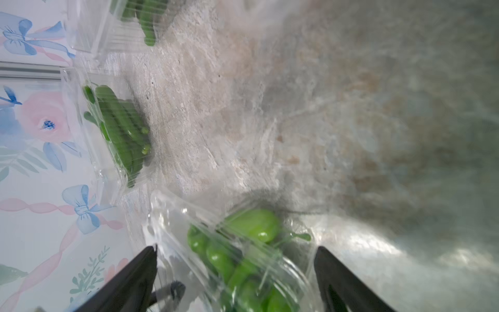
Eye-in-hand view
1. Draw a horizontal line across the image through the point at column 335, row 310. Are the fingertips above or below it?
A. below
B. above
B
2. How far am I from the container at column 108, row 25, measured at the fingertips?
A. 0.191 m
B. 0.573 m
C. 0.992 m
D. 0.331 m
A
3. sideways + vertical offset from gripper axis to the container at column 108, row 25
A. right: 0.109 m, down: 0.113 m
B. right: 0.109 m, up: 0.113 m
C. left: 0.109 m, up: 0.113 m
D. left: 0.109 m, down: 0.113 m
C
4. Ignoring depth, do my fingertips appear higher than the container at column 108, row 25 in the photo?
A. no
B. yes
A
